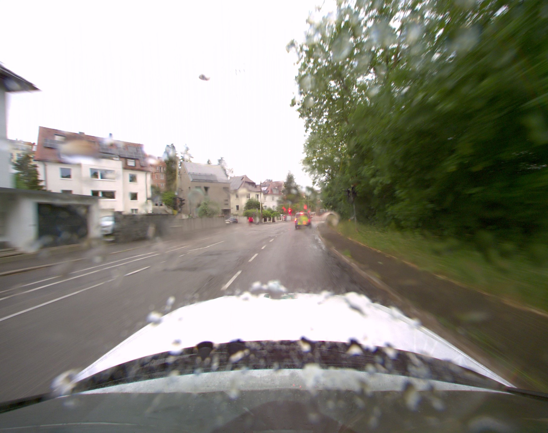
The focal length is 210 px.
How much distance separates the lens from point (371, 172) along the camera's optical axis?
9551 millimetres

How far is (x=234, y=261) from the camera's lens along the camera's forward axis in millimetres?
7246

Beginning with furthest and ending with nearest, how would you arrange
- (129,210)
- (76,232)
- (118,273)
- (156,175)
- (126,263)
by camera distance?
(156,175)
(129,210)
(76,232)
(126,263)
(118,273)

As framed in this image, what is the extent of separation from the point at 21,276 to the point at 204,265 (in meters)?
5.12

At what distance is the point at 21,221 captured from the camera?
29.3 ft

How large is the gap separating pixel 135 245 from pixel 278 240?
824 centimetres

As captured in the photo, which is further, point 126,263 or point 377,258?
point 126,263

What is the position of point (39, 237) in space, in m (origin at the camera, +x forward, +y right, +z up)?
(9.51, -11.08, -1.01)

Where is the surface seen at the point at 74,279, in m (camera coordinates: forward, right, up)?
(5.36, -5.30, -1.65)

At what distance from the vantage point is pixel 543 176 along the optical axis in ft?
6.45

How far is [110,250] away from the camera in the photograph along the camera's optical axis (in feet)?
33.6

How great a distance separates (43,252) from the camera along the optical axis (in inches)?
365

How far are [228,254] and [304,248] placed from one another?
3.51 m

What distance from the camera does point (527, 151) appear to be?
12.9 ft

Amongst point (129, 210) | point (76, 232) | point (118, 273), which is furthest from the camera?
point (129, 210)

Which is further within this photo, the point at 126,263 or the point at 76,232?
the point at 76,232

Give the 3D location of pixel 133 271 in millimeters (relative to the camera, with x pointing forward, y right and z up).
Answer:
(6061, -4263, -1633)

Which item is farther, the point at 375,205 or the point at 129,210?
the point at 129,210

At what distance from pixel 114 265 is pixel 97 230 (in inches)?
296

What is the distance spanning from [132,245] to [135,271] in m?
6.68

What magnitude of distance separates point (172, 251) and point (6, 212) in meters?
7.14

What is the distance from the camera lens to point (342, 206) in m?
19.1

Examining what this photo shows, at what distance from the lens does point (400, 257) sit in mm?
6325
